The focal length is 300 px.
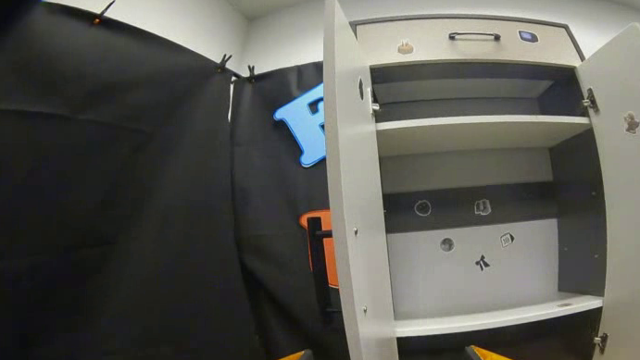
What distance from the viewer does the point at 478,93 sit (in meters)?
0.666

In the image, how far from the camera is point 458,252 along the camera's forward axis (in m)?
0.682

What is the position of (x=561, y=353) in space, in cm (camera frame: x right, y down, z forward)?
(58.2, 48.4, 42.8)

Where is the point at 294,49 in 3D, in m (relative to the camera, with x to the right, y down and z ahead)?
(-0.203, -0.920, 1.687)

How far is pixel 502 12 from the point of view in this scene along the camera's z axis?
132.0 centimetres

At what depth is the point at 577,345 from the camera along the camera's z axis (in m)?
0.396

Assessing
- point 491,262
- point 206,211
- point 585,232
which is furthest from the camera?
point 206,211

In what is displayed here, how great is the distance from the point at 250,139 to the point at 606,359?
52.87 inches

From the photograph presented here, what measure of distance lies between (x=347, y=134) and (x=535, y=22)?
64.7 centimetres

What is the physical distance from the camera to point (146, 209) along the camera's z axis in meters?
0.781

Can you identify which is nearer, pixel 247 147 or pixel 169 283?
pixel 169 283

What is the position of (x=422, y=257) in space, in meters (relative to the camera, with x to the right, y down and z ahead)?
(0.263, 0.228, 0.707)

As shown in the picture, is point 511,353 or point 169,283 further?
point 169,283

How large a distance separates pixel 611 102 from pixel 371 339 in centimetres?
62.2

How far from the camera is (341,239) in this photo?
274mm

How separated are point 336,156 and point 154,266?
2.471 ft

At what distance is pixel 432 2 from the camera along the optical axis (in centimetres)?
148.3

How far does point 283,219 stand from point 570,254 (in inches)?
36.42

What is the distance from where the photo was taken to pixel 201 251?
2.967 ft

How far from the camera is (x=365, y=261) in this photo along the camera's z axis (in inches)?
12.97

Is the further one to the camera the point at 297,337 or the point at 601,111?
the point at 297,337

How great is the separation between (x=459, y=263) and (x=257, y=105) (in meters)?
1.011

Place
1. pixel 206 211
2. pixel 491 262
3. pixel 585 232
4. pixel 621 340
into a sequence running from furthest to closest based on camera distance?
pixel 206 211, pixel 491 262, pixel 585 232, pixel 621 340
